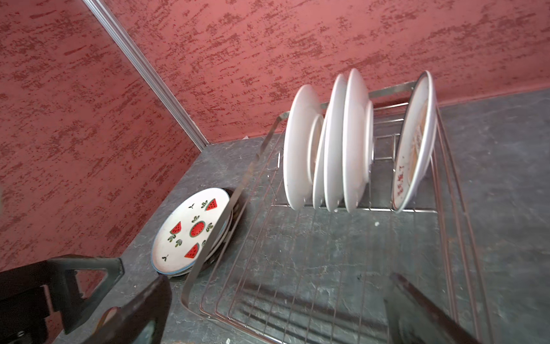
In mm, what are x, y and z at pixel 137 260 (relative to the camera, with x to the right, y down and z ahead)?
(-361, 215, 582)

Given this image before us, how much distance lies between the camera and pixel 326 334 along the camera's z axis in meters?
0.292

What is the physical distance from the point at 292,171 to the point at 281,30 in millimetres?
357

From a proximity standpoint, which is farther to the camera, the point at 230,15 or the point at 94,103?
the point at 94,103

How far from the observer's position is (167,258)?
481mm

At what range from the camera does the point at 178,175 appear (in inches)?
33.42

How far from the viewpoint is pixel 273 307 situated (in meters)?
0.345

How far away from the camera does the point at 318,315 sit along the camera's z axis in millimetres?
310

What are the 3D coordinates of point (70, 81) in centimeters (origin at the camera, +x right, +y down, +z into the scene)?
(-55.8, -23.2, 58.7)

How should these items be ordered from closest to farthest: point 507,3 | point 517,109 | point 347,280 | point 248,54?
point 347,280
point 507,3
point 517,109
point 248,54

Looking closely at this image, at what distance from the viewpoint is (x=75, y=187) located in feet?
1.954

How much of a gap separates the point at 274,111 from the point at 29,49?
0.627m

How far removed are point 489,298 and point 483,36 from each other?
40.4 cm

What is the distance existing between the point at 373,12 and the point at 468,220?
37.3cm

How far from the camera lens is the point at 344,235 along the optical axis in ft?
1.213

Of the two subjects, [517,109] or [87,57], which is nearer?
[517,109]

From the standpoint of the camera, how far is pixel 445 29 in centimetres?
39.2
